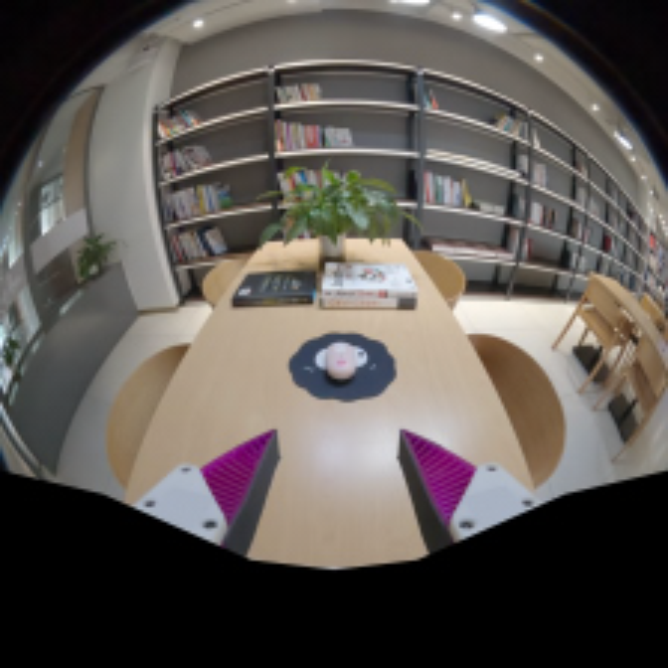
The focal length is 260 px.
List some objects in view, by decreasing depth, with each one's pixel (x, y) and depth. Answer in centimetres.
1. white book: [213, 237]; 209.8 cm
2. wooden chair: [448, 278]; 104.6 cm
3. wooden chair: [219, 278]; 104.5 cm
4. black book: [260, 287]; 77.3 cm
5. white book: [341, 278]; 75.2 cm
6. green potted plant: [338, 207]; 70.0 cm
7. wooden chair: [523, 386]; 55.4 cm
8. black scalloped placemat: [380, 371]; 52.2 cm
9. pink round object: [341, 356]; 50.8 cm
10. wooden chair: [132, 410]; 50.0 cm
11. wooden table: [338, 496]; 32.0 cm

